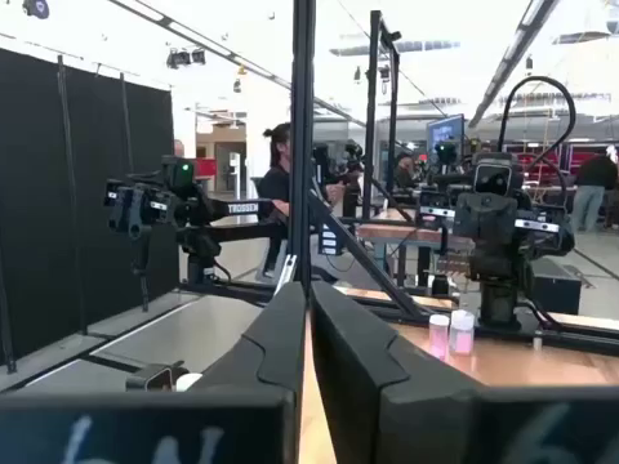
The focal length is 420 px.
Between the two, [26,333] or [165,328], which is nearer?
[26,333]

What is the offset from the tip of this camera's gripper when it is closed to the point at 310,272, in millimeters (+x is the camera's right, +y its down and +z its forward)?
(-3, 71, 809)

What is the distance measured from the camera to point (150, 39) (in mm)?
3898

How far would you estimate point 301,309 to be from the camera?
0.281 ft

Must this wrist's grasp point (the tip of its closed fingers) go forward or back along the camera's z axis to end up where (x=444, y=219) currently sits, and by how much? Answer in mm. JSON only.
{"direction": "forward", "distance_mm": 514}

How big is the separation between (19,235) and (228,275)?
2105 millimetres

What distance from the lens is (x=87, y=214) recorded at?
2.913 m

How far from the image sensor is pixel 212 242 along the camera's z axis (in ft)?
3.312

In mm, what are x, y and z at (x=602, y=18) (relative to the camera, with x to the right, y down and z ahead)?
(2861, -2093, 4273)

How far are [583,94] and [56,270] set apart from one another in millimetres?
5337

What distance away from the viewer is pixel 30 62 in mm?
2457

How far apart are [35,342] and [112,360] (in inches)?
20.68

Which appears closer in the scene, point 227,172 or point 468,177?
point 468,177

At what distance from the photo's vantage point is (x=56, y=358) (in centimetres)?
261.7

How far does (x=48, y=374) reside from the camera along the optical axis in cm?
245.4

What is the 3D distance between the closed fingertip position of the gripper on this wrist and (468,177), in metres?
0.596

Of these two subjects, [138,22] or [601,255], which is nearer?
[138,22]

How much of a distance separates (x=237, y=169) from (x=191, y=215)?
3685 millimetres

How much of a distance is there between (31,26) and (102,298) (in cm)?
203.6

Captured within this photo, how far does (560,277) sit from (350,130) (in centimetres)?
284.5

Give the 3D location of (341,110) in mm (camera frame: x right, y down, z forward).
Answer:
(346, -1388, 4776)

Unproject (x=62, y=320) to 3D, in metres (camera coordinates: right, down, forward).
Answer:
(-1.735, 0.621, 2.775)

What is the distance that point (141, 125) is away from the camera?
132.34 inches

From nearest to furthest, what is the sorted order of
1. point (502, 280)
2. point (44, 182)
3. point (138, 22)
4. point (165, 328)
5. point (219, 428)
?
point (219, 428) < point (502, 280) < point (44, 182) < point (165, 328) < point (138, 22)

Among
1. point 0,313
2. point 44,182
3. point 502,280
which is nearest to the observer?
point 502,280

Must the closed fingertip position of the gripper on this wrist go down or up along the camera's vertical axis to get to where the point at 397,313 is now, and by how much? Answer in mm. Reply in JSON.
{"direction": "down", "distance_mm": 137}

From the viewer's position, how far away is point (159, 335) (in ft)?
9.962
